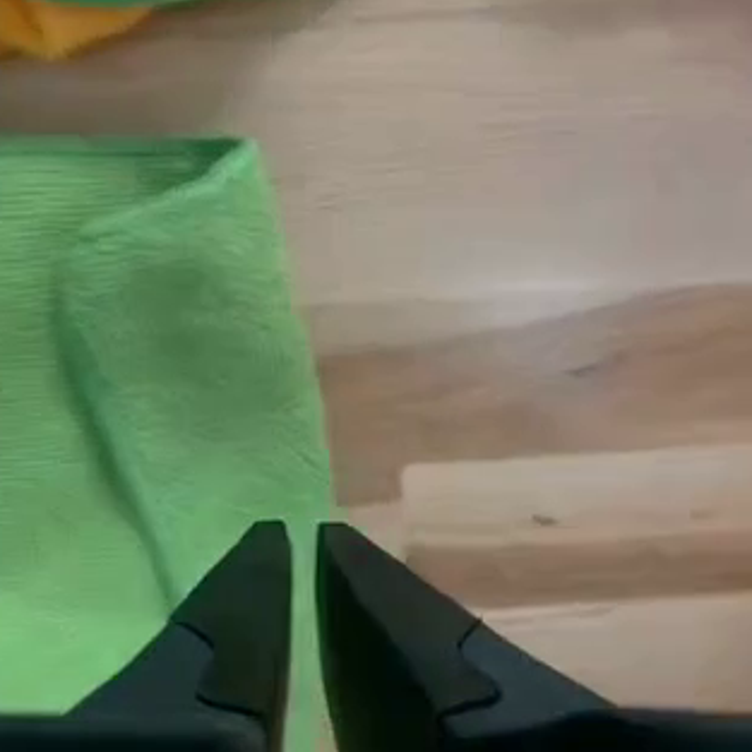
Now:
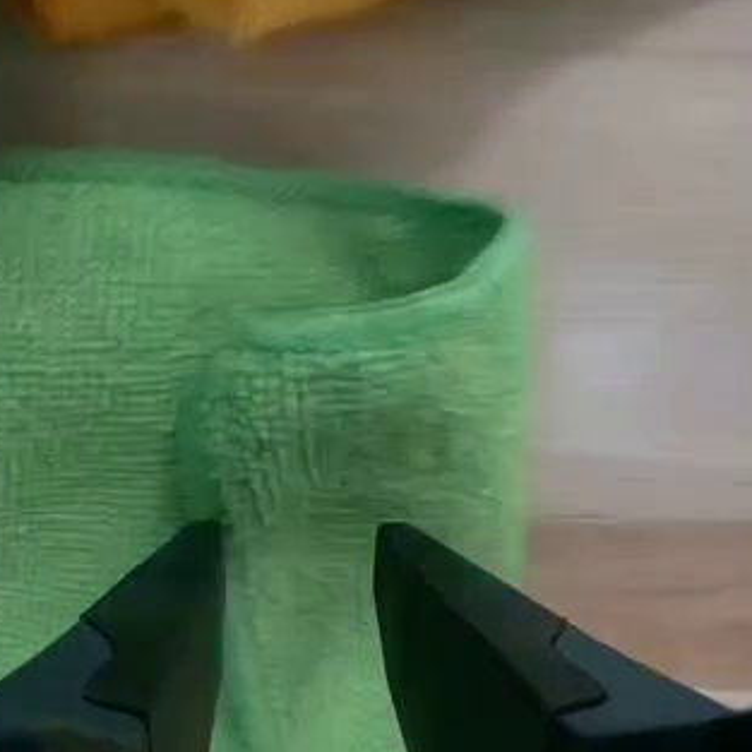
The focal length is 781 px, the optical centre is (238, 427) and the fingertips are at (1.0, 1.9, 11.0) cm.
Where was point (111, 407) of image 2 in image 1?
[11, 298]
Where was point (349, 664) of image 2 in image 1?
[207, 462]
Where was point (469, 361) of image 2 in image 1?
[226, 231]
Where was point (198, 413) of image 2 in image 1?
[63, 291]
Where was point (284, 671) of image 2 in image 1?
[162, 470]
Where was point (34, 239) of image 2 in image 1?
out of view
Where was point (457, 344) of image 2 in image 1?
[214, 220]
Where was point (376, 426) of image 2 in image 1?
[175, 289]
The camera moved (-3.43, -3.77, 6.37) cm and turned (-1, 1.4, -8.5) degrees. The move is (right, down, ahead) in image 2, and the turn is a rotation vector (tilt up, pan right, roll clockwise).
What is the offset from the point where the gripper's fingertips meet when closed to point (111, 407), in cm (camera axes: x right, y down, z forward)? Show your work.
Match in image 1: (11, 298)
Lens distortion: small
With the camera's turn undone = (11, 298) rotated by (1, -1.4, 8.5) degrees = (12, 249)
Shift in y = 249 - 407 = -158 px
Pixels from centre = 249 - 427 = -178 px
Depth = (focal length · move down - pixels from centre · move ahead) / shift = (781 · (-3.77) - (-178) · 6.37) / (-158) = (-2944.37 - (-1133.86)) / (-158) = -1810.51 / (-158) = 11.5 cm
Right of the camera = (x - centre x) · depth / focal length = (111 - 238) · 11.5 / 781 = -1.9 cm
Down from the camera = (y - centre y) · depth / focal length = (407 - 427) · 11.5 / 781 = -0.3 cm
Offset = (right, down, depth) - fingertips = (-1.9, -0.3, 11.5) - (1.0, 1.9, 11.0) = (-2.9, -2.2, 0.5) cm
Would the fingertips close on that exact spot? no
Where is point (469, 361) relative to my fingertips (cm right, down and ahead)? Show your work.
Match in image 1: (226, 231)
Lens distortion: small
With the camera's turn undone = (226, 231) rotated by (1, -1.4, 8.5) degrees = (237, 215)
Shift in x = 237 - 469 = -232 px
Pixels from centre = 237 - 238 = -1 px
Depth = (focal length · move right - pixels from centre · move ahead) / shift = (781 · (-3.43) - (-1) · 6.37) / (-232) = (-2678.83 - (-6.37)) / (-232) = -2672.46 / (-232) = 11.5 cm
Right of the camera = (x - centre x) · depth / focal length = (469 - 238) · 11.5 / 781 = 3.4 cm
Down from the camera = (y - centre y) · depth / focal length = (361 - 427) · 11.5 / 781 = -1.0 cm
Offset = (right, down, depth) - fingertips = (3.4, -1.0, 11.5) - (1.0, 1.9, 11.0) = (2.4, -2.9, 0.5) cm
Would the fingertips close on that exact spot? no
